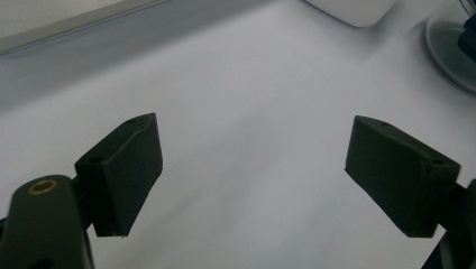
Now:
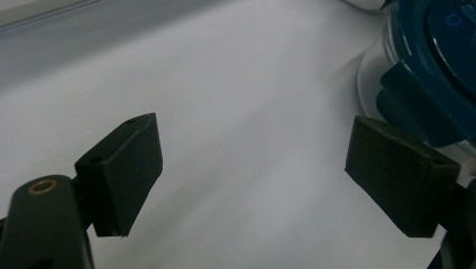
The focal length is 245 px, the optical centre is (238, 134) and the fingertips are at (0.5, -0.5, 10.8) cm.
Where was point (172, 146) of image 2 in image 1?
[172, 146]
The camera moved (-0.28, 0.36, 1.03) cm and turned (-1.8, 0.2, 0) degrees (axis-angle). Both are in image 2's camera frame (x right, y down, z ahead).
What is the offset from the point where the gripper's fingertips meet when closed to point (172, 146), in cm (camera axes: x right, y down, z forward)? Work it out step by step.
Same point in image 1: (172, 146)
Lens distortion: small
Corrected for the turn = (172, 146) rotated by (1.8, -0.2, 0) degrees = (171, 138)
Shift in y = 138 - 146 = -8 px, too small to triangulate
Depth ≈ 15.6 cm
Right of the camera = (x - centre x) * depth / focal length = (172 - 238) * 15.6 / 245 = -4.2 cm
Down from the camera = (y - centre y) * depth / focal length = (146 - 134) * 15.6 / 245 = 0.8 cm
From the fingertips = (right, down, depth) - fingertips = (-4.2, 0.8, 15.6) - (0.5, -0.5, 10.8) = (-4.7, 1.3, 4.8) cm
Between the fingers? no
